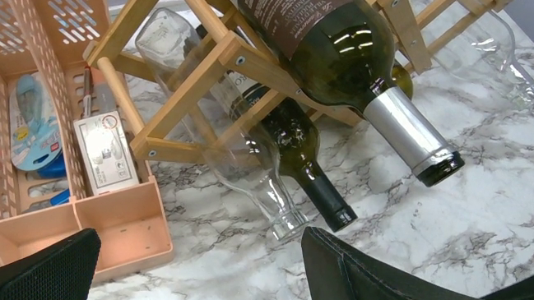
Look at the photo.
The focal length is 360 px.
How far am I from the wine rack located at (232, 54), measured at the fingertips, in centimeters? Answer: 15.2 cm
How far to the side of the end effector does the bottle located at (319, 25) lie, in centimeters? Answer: right: 8.0 cm
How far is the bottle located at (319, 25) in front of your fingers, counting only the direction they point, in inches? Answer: 6.4 in
